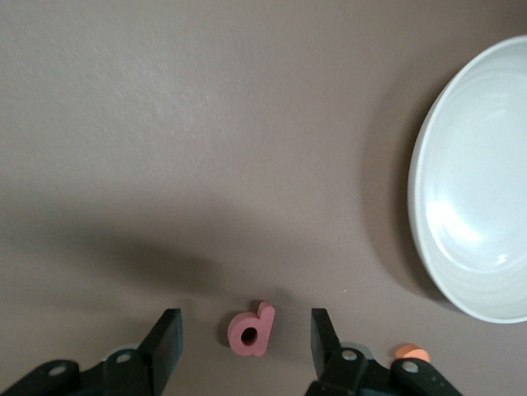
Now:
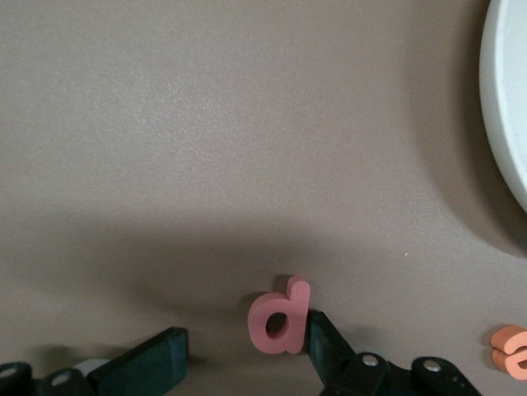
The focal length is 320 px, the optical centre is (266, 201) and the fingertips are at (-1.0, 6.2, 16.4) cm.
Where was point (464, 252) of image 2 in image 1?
[385, 290]
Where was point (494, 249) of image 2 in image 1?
[405, 290]
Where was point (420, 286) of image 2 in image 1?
[352, 313]
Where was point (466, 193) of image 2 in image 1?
[391, 250]
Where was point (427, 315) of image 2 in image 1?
[354, 334]
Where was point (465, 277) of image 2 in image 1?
[383, 309]
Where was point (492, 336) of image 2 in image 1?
[396, 351]
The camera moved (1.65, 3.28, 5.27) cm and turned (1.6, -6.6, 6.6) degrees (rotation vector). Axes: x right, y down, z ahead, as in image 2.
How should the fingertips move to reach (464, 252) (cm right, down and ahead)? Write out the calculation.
In image 1: (385, 290)
Lens distortion: small
Corrected for the turn = (385, 290) rotated by (-1.6, 6.6, -6.6) degrees = (441, 287)
Parallax in y = 287 - 252 = 35 px
Pixels from centre = 287 - 201 = 86 px
Depth = (focal length * move down - pixels from centre * move ahead) / parallax = (320 * 3.28 - 86 * 5.27) / 35 = (1049.6 - 453.22) / 35 = 596.38 / 35 = 17.0 cm
Right of the camera = (x - centre x) * depth / focal length = (464 - 266) * 17.0 / 320 = 10.5 cm
Down from the camera = (y - centre y) * depth / focal length = (252 - 201) * 17.0 / 320 = 2.7 cm
From the fingertips = (right, down, depth) - fingertips = (10.5, 2.7, 17.0) - (-1.0, 6.2, 16.4) = (11.5, -3.5, 0.6) cm
If I closed now, would that point be between the fingertips? no
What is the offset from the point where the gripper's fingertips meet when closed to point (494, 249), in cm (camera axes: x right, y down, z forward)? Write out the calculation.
In image 1: (405, 290)
Lens distortion: small
Corrected for the turn = (405, 290) rotated by (-1.6, 6.6, -6.6) degrees = (463, 286)
Parallax in y = 286 - 249 = 37 px
Pixels from centre = 286 - 201 = 85 px
Depth = (focal length * move down - pixels from centre * move ahead) / parallax = (320 * 3.28 - 85 * 5.27) / 37 = (1049.6 - 447.95) / 37 = 601.65 / 37 = 16.3 cm
Right of the camera: about 11.8 cm
Down from the camera: about 2.5 cm
From the fingertips = (right, down, depth) - fingertips = (11.8, 2.5, 16.3) - (-1.0, 6.2, 16.4) = (12.8, -3.7, -0.1) cm
If I closed now, would that point be between the fingertips? no
